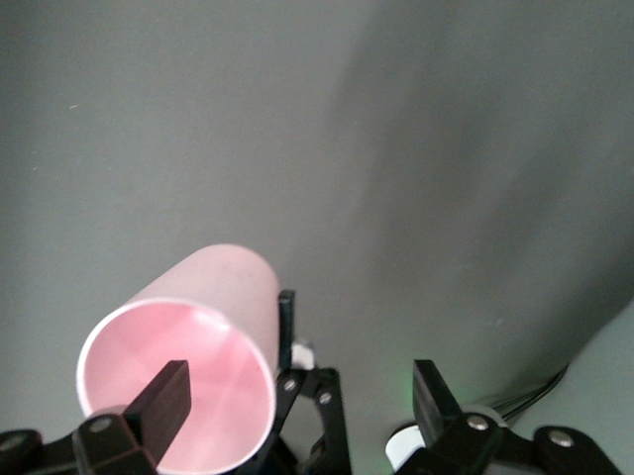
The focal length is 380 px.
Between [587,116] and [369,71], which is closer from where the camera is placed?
[369,71]

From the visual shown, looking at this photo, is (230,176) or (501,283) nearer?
(230,176)

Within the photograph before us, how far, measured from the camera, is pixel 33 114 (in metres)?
0.466

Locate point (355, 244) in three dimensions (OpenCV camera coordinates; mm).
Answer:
(55, 9, 594)

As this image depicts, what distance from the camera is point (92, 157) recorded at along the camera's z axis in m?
0.496

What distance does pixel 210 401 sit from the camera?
197 millimetres

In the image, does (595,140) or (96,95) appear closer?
(96,95)

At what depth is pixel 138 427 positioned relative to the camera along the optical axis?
11.5cm

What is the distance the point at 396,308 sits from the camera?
65.7 cm

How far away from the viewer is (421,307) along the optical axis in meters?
0.660

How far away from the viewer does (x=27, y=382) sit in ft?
2.178

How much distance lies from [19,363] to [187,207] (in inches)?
16.66

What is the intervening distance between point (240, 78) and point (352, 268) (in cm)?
32.1

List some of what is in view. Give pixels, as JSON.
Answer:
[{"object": "cup", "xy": [214, 317]}]

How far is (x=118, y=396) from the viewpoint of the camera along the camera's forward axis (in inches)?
6.67

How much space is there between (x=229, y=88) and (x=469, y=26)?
0.305m

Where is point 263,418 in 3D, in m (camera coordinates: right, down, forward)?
(-0.027, 0.085, 0.181)

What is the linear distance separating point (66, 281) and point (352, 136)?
0.477 meters
